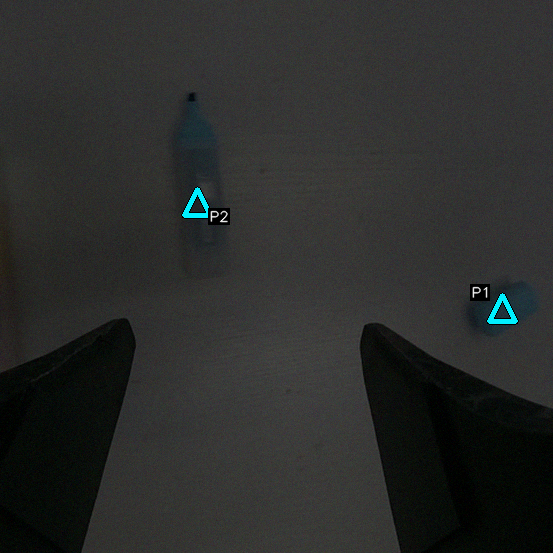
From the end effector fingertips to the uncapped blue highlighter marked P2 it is twelve centimetres.
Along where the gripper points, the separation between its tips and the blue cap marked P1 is nine centimetres.
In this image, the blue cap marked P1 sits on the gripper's right.
